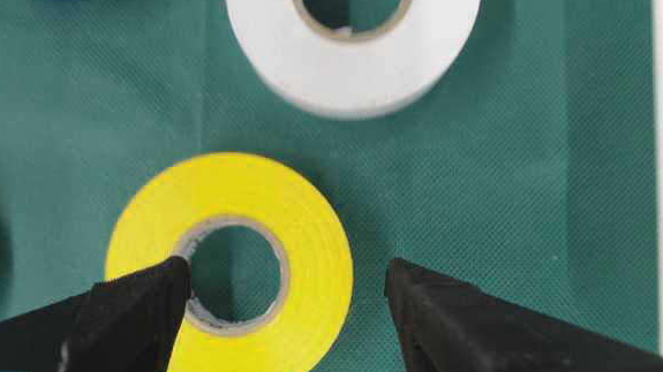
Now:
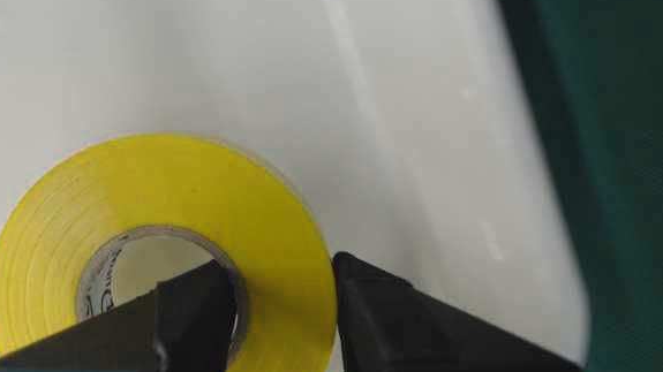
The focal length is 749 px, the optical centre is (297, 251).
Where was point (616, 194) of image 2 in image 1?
out of view
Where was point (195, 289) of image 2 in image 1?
on the gripper
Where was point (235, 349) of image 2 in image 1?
moved
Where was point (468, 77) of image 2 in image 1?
out of view
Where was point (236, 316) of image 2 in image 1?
moved
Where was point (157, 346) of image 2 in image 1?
on the gripper
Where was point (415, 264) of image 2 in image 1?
out of view
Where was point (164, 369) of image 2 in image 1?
on the gripper
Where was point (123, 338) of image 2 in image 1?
on the gripper
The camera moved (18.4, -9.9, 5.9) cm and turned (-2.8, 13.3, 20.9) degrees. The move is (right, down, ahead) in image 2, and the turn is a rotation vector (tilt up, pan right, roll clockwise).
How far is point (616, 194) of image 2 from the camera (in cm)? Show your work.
Same point in image 1: out of view, so can't triangulate
Depth by eye ~ 23.1 cm
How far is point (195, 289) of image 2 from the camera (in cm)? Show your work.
Same point in image 1: it moves with the camera, so can't triangulate
Depth by eye ~ 12.6 cm
